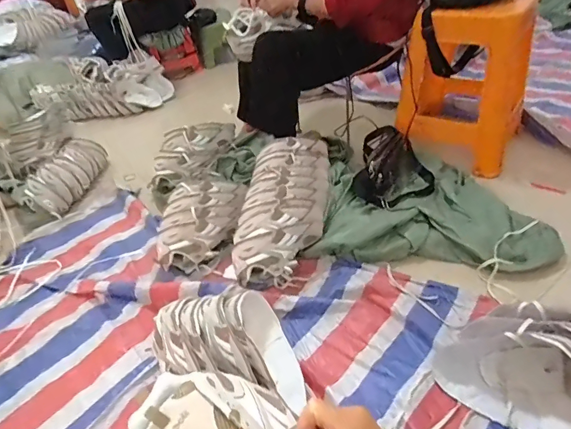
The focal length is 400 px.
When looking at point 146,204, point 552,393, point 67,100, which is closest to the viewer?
point 552,393

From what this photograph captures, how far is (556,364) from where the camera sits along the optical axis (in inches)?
27.97

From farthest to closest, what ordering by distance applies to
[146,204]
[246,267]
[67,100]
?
1. [67,100]
2. [146,204]
3. [246,267]

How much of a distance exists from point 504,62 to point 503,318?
72.0 cm

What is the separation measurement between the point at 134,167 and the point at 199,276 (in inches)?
28.77

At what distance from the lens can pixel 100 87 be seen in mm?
1848

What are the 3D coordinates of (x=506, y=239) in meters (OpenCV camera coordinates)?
(0.563, 0.063, 1.023)

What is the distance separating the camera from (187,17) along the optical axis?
209.3cm

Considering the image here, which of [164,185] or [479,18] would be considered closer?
[479,18]

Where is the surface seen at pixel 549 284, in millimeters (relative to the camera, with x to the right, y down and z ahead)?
(596, 159, 908)

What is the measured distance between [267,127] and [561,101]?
110.5 cm

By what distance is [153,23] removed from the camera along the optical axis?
6.672 ft

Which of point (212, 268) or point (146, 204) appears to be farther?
point (146, 204)

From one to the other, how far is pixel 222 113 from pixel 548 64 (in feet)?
4.467

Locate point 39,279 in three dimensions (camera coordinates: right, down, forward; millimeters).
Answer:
(-701, 184, 1143)

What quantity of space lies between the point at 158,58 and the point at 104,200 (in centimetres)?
106.3

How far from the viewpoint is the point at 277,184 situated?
1090mm

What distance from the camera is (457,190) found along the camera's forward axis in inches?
44.18

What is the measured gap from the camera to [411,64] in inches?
47.34

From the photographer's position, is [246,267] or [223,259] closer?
[246,267]

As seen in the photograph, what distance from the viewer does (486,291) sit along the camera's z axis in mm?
925

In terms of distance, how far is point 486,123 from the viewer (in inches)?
46.69

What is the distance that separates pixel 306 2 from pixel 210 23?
3.881 feet
